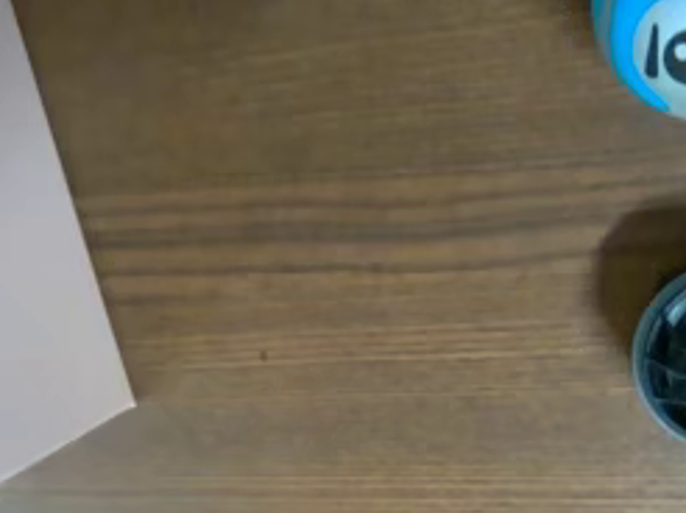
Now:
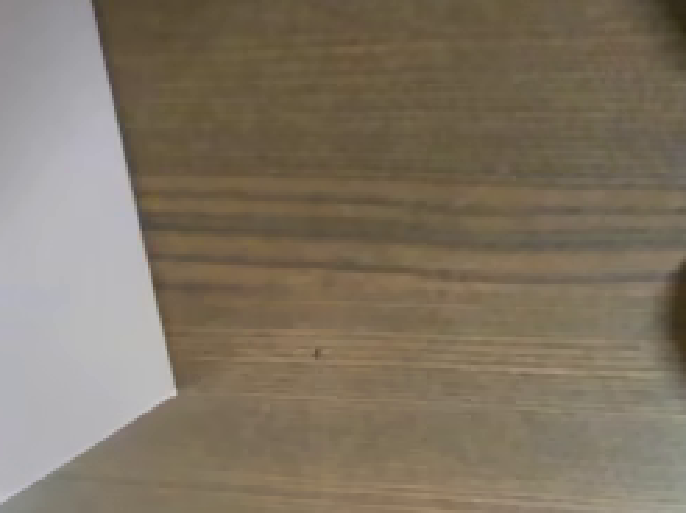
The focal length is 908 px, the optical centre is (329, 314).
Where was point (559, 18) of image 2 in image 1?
[460, 9]
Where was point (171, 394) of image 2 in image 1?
[129, 405]
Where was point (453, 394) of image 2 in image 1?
[396, 385]
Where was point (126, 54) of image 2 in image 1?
[60, 83]
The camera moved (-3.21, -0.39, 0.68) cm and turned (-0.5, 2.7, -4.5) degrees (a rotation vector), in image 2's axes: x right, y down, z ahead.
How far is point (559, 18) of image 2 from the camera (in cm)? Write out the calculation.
Same point in image 1: (460, 9)
Lens distortion: small
Corrected for the turn = (460, 9) rotated by (0.5, -2.7, 4.5) degrees = (441, 12)
Parallax in x = 441 - 559 = -118 px
Pixels from centre = 441 - 329 = 112 px
Depth = (focal length × move right - pixels from centre × move ahead) / parallax = (908 × (-3.21) - 112 × 0.68) / (-118) = (-2914.68 - 76.16) / (-118) = -2990.84 / (-118) = 25.3 cm
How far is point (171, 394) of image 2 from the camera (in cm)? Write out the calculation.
Same point in image 1: (129, 405)
Lens distortion: small
Corrected for the turn = (129, 405) rotated by (0.5, -2.7, 4.5) degrees = (78, 380)
Parallax in x = 78 - 171 = -93 px
Pixels from centre = 78 - 329 = -251 px
Depth = (focal length × move right - pixels from centre × move ahead) / parallax = (908 × (-3.21) - (-251) × 0.68) / (-93) = (-2914.68 - (-170.68)) / (-93) = -2744 / (-93) = 29.5 cm
